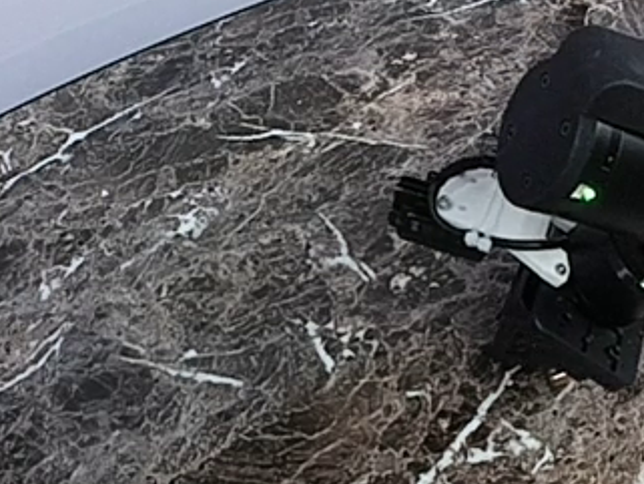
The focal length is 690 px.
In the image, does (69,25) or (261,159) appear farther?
(69,25)

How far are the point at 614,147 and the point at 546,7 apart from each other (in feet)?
1.68

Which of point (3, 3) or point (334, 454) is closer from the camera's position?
point (334, 454)

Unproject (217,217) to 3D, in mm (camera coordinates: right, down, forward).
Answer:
(-76, -18, 502)

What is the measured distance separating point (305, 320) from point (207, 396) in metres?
0.08

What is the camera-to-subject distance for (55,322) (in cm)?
44.9

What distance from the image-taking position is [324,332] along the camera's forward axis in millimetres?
432

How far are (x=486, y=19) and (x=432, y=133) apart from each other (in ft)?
0.62

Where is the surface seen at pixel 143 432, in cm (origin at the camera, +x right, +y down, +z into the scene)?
(-10.7, 11.4, 39.3)

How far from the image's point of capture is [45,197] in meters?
0.53

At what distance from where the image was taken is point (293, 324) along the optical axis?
0.44m

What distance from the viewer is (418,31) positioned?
64.3 centimetres

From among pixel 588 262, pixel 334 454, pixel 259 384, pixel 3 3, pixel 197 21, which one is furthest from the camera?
pixel 197 21

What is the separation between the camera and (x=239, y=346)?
0.43 metres

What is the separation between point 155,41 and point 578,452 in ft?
1.84

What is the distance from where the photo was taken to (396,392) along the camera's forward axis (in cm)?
40.0

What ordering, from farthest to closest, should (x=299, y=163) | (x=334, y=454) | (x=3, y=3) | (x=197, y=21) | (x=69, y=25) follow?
(x=197, y=21), (x=69, y=25), (x=3, y=3), (x=299, y=163), (x=334, y=454)

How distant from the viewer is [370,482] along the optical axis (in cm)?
36.5

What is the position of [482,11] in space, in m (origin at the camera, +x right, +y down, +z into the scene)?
(0.165, -0.235, 0.665)

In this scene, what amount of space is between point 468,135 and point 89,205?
1.003 feet

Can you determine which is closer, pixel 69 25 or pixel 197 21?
pixel 69 25

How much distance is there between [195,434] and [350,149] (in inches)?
10.08

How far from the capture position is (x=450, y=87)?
58.4cm
